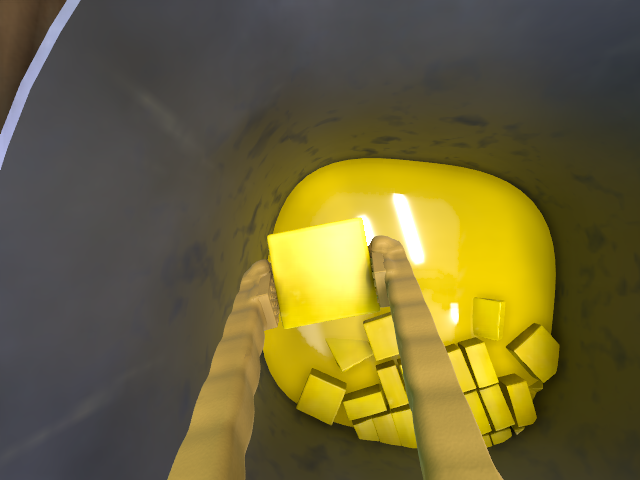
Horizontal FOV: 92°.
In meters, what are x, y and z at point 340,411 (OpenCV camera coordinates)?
(0.026, 0.219, 0.392)

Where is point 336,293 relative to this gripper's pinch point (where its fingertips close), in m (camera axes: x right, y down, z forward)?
(0.006, 0.010, -0.018)

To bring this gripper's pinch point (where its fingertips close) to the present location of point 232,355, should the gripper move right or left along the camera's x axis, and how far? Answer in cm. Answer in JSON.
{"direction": "left", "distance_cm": 3.1}

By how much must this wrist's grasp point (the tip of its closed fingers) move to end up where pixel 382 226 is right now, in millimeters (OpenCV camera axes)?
(79, -35, 228)

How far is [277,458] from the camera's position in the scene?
11.37 inches

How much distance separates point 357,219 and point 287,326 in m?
0.065

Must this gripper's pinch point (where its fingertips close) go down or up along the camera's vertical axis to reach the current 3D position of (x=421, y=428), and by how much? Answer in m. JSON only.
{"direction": "down", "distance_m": 0.022}

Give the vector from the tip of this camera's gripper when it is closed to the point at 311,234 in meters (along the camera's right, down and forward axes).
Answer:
(-0.007, -0.020, -0.016)

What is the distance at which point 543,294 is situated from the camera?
38.0 cm

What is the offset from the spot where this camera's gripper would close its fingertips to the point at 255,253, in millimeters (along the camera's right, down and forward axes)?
(-76, -2, 178)

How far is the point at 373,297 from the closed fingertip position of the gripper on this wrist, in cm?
3.3

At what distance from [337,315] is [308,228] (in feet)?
0.153

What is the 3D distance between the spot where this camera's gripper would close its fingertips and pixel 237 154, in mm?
118

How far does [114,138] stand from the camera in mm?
129

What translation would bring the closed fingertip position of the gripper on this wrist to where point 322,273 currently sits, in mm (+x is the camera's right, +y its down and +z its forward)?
(-1, 0, -17)

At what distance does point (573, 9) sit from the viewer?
16.8 cm

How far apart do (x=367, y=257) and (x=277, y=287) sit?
0.048 m

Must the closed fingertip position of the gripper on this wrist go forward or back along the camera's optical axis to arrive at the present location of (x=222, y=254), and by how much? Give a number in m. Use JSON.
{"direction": "forward", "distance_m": 0.089}

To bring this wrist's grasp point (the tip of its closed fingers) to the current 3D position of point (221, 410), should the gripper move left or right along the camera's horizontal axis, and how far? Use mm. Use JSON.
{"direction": "left", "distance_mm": 28}

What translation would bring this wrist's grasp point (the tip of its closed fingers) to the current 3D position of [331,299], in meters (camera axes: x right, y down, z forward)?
(0.003, 0.013, -0.018)
